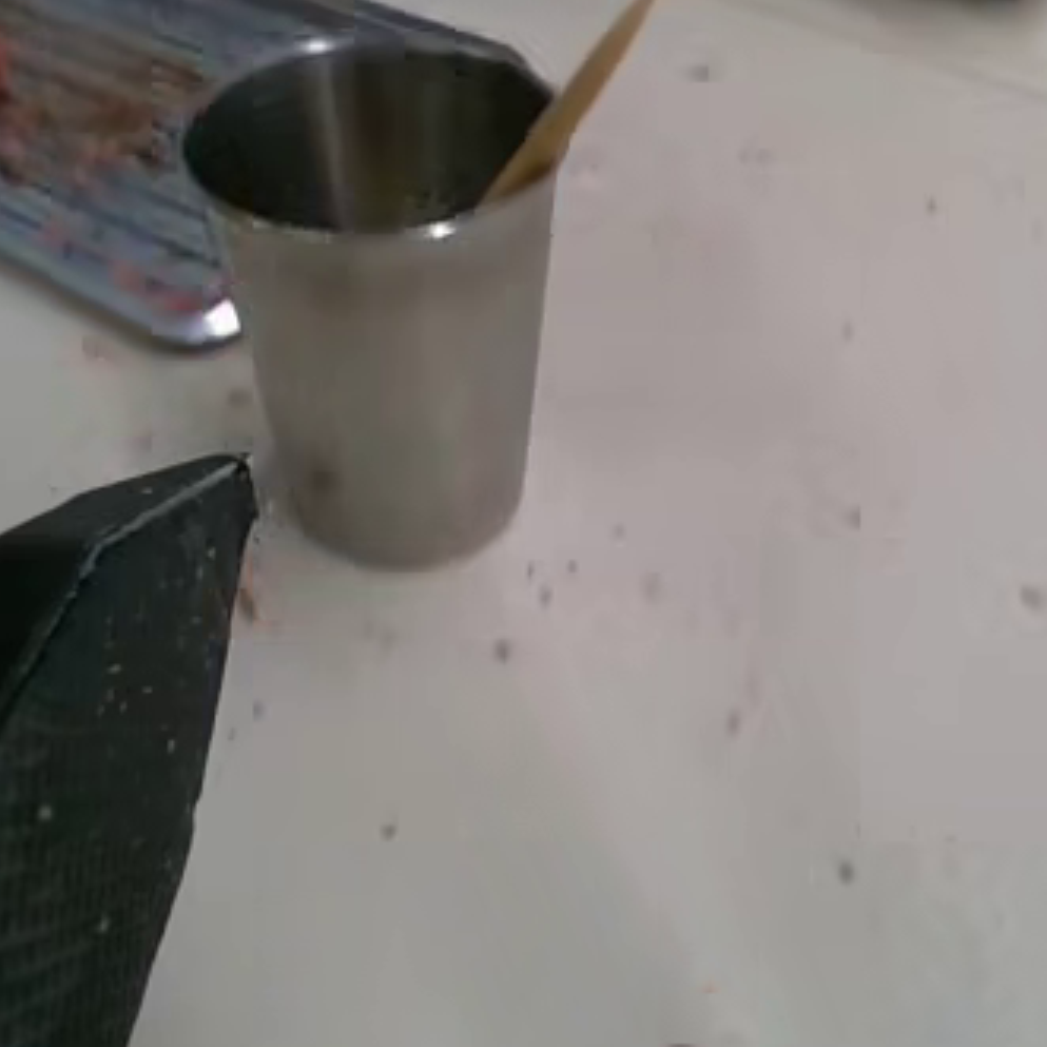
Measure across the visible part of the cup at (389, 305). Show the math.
Actual size ≈ 5.0 cm
Edges: (235, 305), (542, 305)
Size in pixels = 542 - 235 = 307 px
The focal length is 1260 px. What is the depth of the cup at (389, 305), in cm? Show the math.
Distance = focal length * actual size / size in pixels = 1260 * 5.0 / 307 = 20.5 cm
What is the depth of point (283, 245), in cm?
18.6
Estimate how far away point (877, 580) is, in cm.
24.1
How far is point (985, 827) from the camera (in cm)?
20.1
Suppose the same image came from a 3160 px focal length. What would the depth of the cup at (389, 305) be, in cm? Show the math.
Distance = focal length * actual size / size in pixels = 3160 * 5.0 / 307 = 51.5 cm
